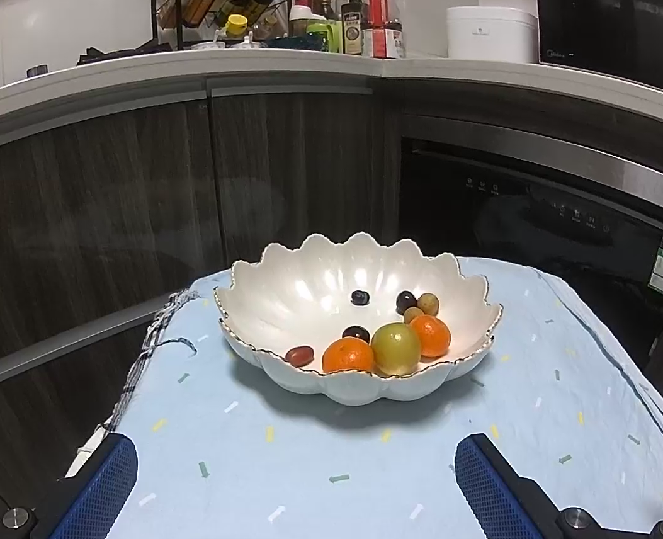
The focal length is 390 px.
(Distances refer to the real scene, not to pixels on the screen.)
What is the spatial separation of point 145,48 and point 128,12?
0.386m

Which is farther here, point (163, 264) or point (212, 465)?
point (163, 264)

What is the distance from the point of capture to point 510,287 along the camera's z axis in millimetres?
522

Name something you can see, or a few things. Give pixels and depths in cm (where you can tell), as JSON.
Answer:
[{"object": "white scalloped bowl", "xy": [276, 301], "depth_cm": 44.4}, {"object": "spice rack", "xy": [219, 5], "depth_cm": 85.5}, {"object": "microwave", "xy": [634, 31]}, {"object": "red date", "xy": [299, 356]}, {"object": "dishwasher", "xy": [553, 226], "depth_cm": 58.2}, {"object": "green-yellow apple", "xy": [396, 347], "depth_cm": 33.4}]

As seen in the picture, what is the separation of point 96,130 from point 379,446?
0.524 meters

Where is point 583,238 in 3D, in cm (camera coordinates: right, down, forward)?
(41.5, -6.6, 54.0)

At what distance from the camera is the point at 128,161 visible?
1.616ft

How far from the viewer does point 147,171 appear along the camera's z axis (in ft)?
1.696

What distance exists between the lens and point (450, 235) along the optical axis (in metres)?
0.763

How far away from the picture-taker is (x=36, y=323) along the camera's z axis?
0.458 meters

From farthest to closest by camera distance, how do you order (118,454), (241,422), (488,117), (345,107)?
(345,107)
(488,117)
(241,422)
(118,454)

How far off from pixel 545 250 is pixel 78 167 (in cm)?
74.9

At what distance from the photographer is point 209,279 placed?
54.1cm

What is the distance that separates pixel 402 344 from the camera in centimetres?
33.4

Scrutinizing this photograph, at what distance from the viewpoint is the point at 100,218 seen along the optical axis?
0.491m

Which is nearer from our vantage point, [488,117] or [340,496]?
[340,496]

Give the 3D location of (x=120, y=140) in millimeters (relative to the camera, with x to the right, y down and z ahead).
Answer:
(-293, -196, 475)

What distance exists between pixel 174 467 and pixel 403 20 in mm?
994
